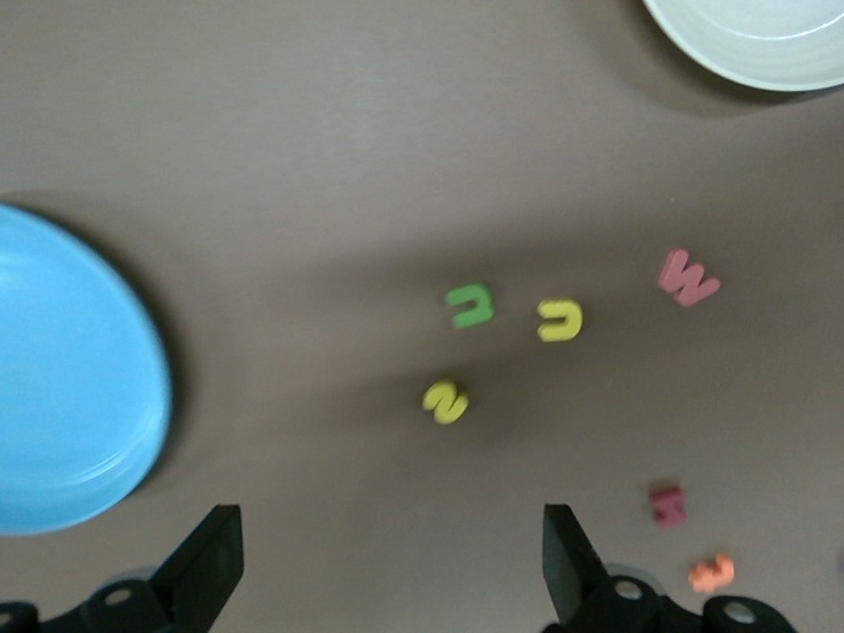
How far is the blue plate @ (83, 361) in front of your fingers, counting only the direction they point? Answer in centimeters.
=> 13.6 cm
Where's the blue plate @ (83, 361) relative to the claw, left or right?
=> left
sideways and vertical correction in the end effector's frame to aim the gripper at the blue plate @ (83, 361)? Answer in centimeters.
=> left by 19.1 cm, up by 2.7 cm
